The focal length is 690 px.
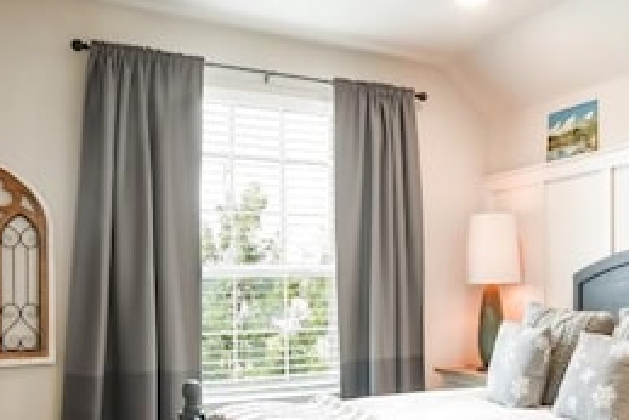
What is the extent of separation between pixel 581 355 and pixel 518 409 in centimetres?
38

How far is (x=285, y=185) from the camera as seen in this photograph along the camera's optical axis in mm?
4355

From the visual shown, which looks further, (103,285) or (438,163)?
(438,163)

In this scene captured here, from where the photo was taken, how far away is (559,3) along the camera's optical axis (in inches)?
148

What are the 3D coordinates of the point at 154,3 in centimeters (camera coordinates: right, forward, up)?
(-83, 396, 107)

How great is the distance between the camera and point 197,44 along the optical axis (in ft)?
13.5

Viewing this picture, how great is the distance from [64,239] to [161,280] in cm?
52

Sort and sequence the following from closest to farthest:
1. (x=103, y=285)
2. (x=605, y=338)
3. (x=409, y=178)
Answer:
(x=605, y=338) → (x=103, y=285) → (x=409, y=178)

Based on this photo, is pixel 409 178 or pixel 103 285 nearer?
pixel 103 285

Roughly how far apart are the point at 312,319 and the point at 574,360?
1920mm

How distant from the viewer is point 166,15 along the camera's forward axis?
13.3 feet

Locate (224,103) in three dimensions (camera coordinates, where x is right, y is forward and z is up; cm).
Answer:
(-51, 423, 60)

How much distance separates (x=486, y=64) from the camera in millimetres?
4551

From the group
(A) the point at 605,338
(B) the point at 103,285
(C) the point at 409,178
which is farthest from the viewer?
(C) the point at 409,178

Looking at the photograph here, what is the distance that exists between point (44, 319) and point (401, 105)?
2.48 meters

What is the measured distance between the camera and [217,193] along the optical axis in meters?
4.18

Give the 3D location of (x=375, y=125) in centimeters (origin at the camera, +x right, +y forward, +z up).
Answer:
(40, 443, 51)

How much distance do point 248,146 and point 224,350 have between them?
123cm

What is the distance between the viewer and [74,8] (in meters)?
3.90

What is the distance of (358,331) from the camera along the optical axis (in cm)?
427

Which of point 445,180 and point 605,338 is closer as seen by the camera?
point 605,338

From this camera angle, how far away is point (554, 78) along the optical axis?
4.22 meters

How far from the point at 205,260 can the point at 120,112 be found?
3.05ft
